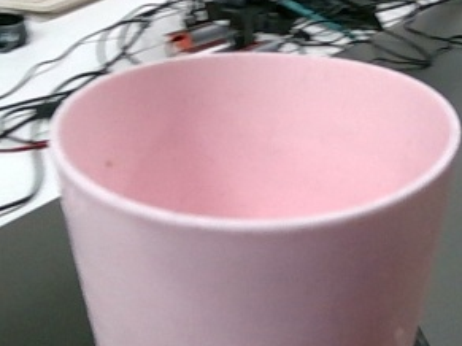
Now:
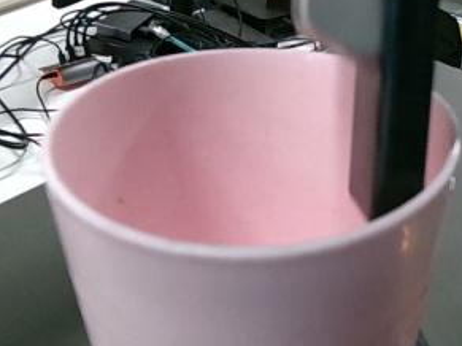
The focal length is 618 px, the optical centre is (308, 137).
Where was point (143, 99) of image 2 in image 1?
moved
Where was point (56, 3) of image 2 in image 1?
out of view
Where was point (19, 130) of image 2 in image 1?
hidden
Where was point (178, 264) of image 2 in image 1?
moved
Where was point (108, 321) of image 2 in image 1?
on the gripper
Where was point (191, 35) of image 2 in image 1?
out of view
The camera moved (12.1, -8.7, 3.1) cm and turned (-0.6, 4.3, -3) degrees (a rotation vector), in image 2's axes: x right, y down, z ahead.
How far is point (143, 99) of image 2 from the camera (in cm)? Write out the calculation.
Same point in image 1: it moved, so can't triangulate
Depth by eye ~ 11.9 cm
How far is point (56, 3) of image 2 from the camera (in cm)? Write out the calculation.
Same point in image 1: out of view, so can't triangulate
Depth by eye ~ 84.1 cm
